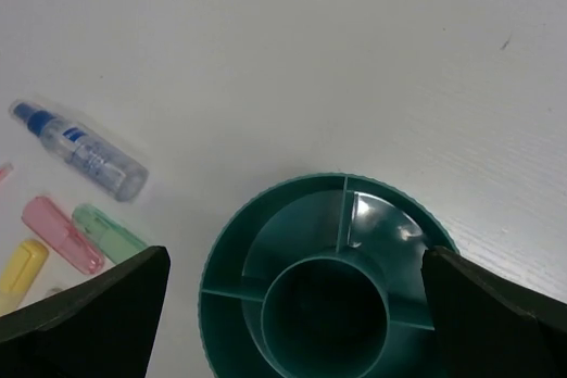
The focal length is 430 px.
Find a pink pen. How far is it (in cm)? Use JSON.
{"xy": [41, 215], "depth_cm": 35.5}
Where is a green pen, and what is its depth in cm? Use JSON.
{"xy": [114, 240], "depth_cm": 34.6}
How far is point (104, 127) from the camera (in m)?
0.36
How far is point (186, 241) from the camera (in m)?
0.34
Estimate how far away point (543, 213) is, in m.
0.30
